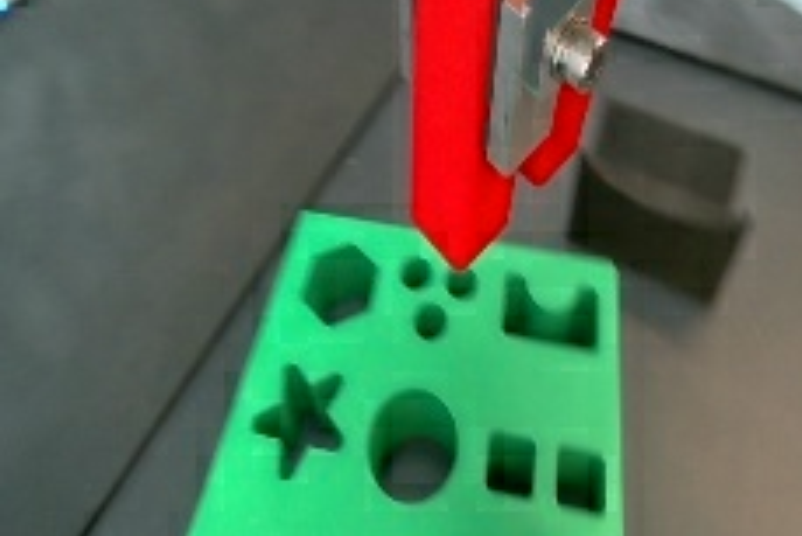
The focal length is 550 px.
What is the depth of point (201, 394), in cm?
39.4
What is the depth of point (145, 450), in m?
0.374
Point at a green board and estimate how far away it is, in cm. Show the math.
Pixel: (372, 359)
Endpoints: (225, 432), (618, 432)
Apparent span = 618 − 225 = 393 px
Real span ≈ 23.1 cm
Distance from the camera = focal length × real span ÷ apparent span = 550 × 23.1 ÷ 393 = 32.3 cm
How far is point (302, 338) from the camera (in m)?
0.357
